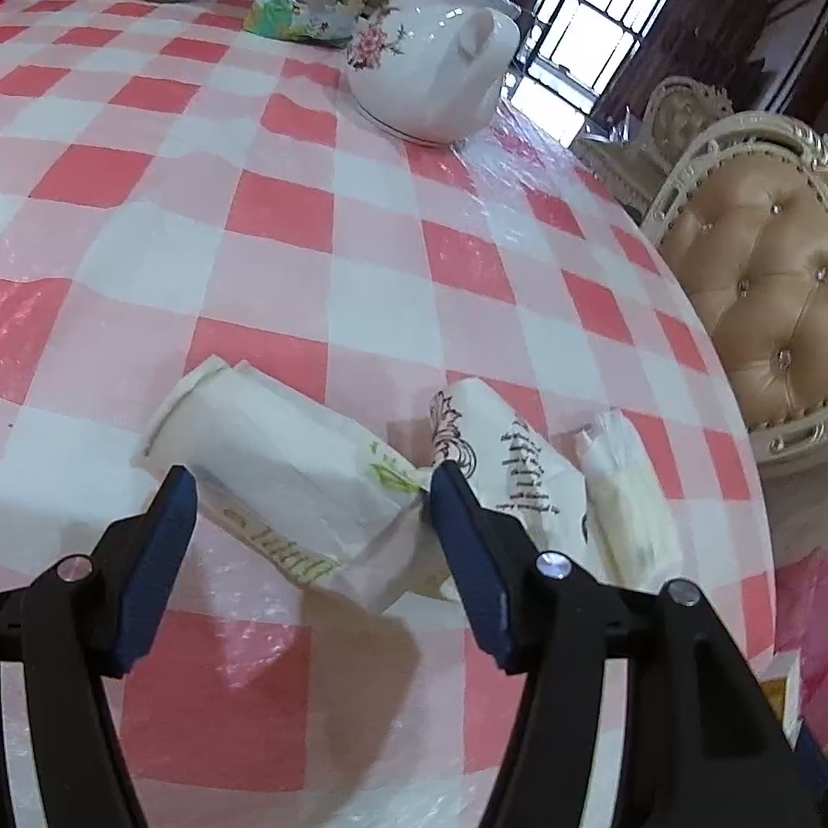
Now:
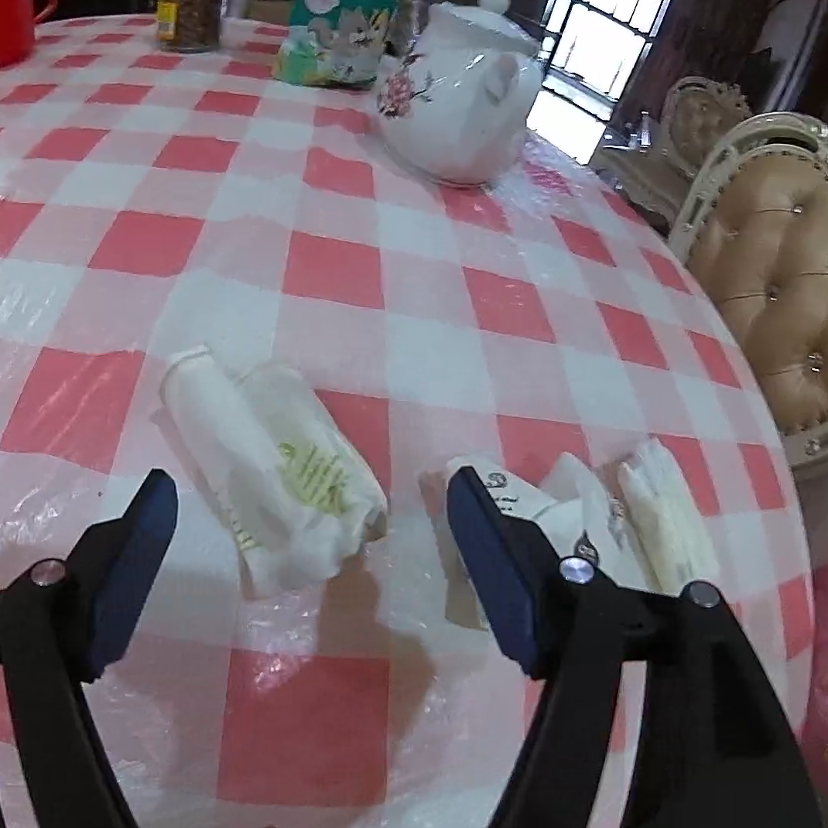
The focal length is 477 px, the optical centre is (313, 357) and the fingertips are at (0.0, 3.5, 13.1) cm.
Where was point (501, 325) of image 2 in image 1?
[458, 281]
